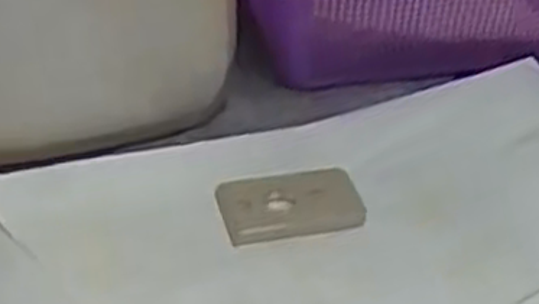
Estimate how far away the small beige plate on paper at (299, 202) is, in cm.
58.1
